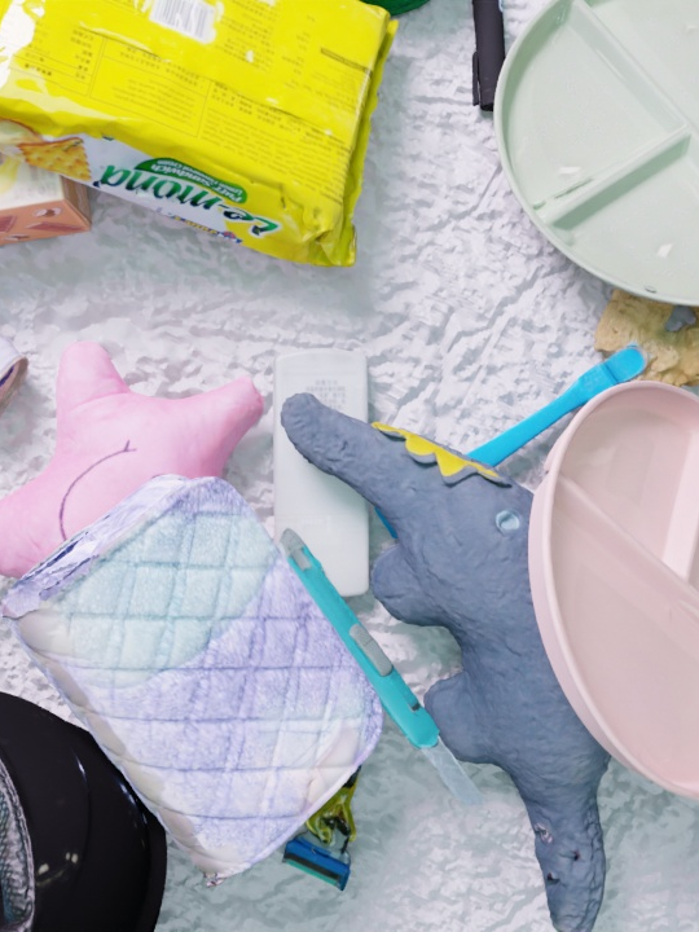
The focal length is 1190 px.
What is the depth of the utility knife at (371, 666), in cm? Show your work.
Edges: (280, 537), (473, 804)
Real size across the line of sight ≈ 18.8 cm
Size in pixels = √((473 − 280)² + (804 − 537)²) = 329 px
Depth = focal length × real size ÷ size in pixels = 1190 × 18.8 ÷ 329 = 68.0 cm
